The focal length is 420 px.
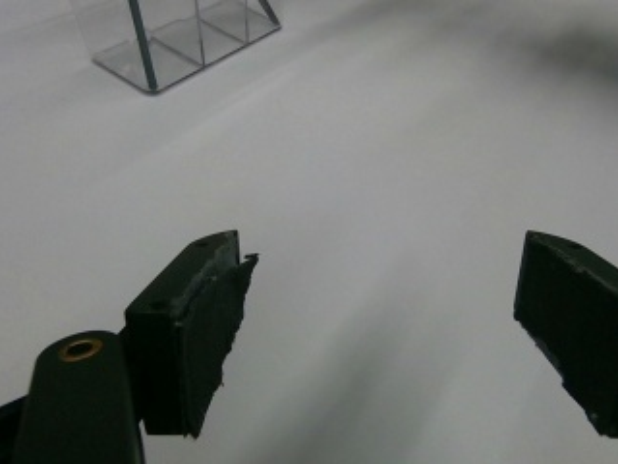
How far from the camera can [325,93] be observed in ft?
0.919

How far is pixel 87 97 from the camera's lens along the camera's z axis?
0.843 ft

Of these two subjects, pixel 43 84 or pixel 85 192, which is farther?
pixel 43 84

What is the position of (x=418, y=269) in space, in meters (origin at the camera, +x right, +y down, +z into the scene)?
(0.054, 0.018, 0.201)

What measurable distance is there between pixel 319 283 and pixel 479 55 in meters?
0.256

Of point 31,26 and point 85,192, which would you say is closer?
point 85,192

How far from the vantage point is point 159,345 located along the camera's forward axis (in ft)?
0.226

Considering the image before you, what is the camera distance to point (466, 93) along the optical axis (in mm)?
296

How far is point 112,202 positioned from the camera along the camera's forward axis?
0.694 feet

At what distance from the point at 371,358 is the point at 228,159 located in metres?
0.132

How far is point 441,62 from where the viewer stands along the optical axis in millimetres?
317

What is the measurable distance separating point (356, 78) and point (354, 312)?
18.1 centimetres

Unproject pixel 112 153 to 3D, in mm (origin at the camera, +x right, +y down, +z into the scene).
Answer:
(-103, -42, 231)

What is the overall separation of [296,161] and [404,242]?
77 millimetres

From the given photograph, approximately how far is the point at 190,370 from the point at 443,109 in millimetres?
261

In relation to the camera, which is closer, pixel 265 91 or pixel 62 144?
pixel 62 144

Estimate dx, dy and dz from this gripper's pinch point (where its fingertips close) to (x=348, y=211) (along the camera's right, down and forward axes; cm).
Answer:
(0.2, -1.8, 10.8)

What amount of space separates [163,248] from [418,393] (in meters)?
0.129

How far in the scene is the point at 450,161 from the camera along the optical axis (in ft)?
0.823

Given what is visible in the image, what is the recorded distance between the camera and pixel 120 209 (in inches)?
8.25

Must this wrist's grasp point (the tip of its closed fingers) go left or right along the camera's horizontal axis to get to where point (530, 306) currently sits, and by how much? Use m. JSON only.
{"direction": "right", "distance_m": 0.031}

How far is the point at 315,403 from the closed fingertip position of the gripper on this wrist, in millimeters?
77

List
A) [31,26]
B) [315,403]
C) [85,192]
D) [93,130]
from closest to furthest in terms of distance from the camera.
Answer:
[315,403] < [85,192] < [93,130] < [31,26]

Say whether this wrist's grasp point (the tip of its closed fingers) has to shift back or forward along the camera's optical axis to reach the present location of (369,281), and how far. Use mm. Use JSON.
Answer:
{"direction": "forward", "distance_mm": 83}

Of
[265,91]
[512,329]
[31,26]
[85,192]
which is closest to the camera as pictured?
[512,329]

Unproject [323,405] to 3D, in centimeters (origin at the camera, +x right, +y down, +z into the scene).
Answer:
(0.6, 6.6, 16.0)

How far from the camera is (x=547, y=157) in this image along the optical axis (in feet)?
0.859
